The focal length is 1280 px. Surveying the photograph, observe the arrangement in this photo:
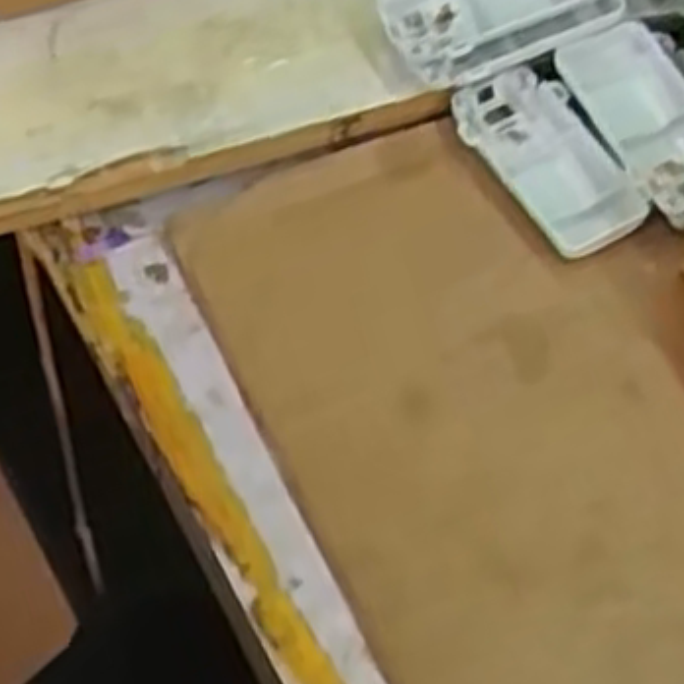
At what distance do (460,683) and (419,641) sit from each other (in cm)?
2.1

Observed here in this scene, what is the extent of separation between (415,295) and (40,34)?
7.81 inches

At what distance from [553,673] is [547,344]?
13.6cm

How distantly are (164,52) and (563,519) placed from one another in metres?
0.262

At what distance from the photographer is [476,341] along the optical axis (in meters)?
0.510

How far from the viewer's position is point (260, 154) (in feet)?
1.793

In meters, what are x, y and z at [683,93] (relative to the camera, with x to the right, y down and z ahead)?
(0.145, -0.105, 0.546)

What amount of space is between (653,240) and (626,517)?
4.99 inches

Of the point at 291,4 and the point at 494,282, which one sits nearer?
the point at 494,282

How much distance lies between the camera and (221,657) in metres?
0.632

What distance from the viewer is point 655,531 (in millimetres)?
473

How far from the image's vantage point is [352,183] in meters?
0.550

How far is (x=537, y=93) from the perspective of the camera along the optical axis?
564mm

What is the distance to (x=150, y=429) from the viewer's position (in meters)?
0.486

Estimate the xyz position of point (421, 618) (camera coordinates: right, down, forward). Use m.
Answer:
(0.028, 0.099, 0.451)

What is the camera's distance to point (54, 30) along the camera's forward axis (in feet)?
1.838

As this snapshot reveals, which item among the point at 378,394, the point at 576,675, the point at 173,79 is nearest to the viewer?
the point at 576,675

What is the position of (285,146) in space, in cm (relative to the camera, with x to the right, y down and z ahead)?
(-2.4, -8.3, 54.9)

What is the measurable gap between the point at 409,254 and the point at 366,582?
0.465ft

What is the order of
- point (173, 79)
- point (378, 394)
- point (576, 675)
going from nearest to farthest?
1. point (576, 675)
2. point (378, 394)
3. point (173, 79)

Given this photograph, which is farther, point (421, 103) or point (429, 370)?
point (421, 103)

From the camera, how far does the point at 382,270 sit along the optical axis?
1.715 ft

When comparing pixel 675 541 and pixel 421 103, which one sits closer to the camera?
pixel 675 541
